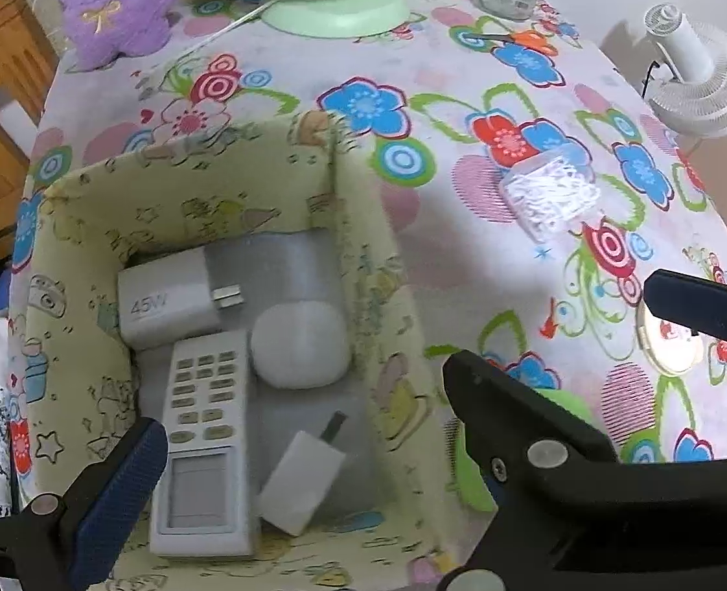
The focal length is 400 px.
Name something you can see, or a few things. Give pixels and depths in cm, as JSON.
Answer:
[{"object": "remote control", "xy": [203, 442], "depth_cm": 15.8}, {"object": "white rounded earbud case", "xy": [300, 345], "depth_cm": 20.2}, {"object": "cartoon-print fabric bin", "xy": [385, 306], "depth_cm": 15.0}, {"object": "small white plug adapter", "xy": [304, 481], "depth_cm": 16.1}]

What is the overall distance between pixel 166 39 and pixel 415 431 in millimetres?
460

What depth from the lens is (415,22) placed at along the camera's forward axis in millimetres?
378

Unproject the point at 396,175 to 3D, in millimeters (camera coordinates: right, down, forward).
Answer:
(25, -88, 284)

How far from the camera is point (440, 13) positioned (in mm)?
391

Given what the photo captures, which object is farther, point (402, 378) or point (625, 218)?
point (625, 218)

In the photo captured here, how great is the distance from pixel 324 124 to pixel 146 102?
24.9 cm

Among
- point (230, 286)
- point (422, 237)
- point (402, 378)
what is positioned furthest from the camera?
point (422, 237)

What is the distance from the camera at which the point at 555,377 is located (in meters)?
0.24

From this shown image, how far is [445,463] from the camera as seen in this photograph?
0.403 feet

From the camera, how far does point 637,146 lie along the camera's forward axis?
0.34 metres

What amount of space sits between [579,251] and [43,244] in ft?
1.12

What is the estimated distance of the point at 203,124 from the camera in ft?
0.96

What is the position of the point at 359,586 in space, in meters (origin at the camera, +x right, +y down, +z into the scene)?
(0.001, 0.094, 0.104)

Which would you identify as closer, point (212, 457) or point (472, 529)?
point (212, 457)

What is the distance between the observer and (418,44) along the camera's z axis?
35.8cm

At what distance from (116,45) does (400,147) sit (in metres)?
0.33

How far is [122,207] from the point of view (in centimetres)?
17.9
